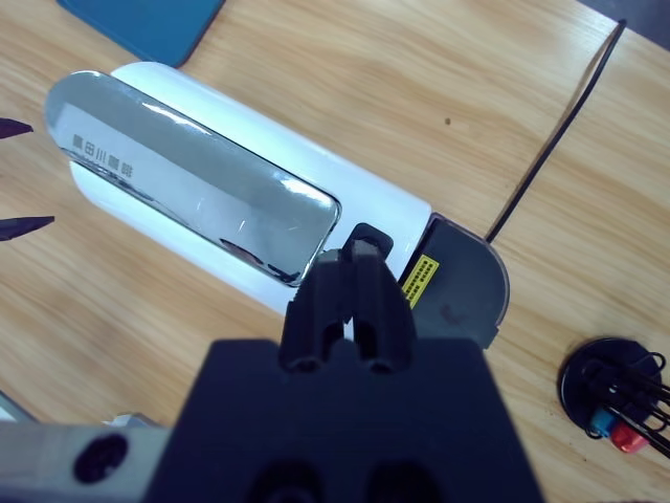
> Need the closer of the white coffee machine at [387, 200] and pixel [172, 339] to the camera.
white coffee machine at [387, 200]
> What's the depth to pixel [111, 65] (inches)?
15.6
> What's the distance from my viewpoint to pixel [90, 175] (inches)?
6.7
